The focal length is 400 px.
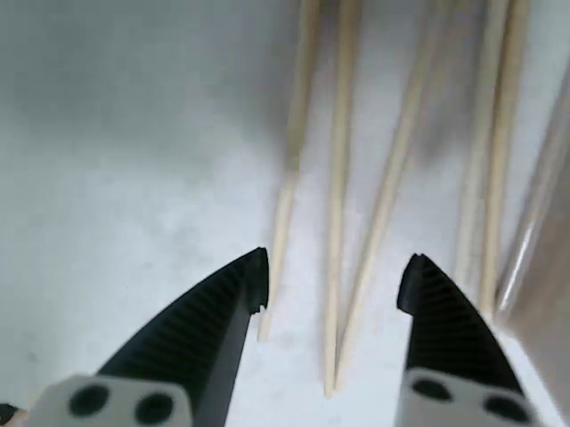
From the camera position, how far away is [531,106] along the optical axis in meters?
0.139

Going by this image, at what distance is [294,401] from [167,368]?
146mm

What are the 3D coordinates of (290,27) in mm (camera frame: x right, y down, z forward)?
(3, -57, 128)

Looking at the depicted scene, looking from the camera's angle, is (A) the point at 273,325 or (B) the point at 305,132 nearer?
(B) the point at 305,132

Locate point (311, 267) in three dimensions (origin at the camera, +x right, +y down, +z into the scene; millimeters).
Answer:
(13, 25, 170)

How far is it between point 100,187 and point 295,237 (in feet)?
0.254

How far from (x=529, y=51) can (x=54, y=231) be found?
0.604 ft

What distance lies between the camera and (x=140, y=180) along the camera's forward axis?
5.99 inches

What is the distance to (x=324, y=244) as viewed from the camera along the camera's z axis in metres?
0.163

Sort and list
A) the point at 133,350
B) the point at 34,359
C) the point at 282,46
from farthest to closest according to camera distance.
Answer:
the point at 34,359 > the point at 282,46 > the point at 133,350

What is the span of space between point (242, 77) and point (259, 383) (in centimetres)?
15.0

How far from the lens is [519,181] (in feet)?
0.495

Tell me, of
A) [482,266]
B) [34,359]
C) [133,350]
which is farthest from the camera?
[34,359]

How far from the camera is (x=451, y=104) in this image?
0.138m

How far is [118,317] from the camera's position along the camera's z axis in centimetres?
18.4

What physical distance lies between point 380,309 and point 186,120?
4.51 inches

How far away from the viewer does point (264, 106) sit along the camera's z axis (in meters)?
0.139

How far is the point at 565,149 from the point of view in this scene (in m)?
0.142

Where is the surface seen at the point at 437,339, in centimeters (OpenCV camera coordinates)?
(3.6, 3.0, 9.3)

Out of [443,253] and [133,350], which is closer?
[133,350]

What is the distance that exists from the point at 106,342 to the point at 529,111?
0.200 meters

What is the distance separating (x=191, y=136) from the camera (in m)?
0.144
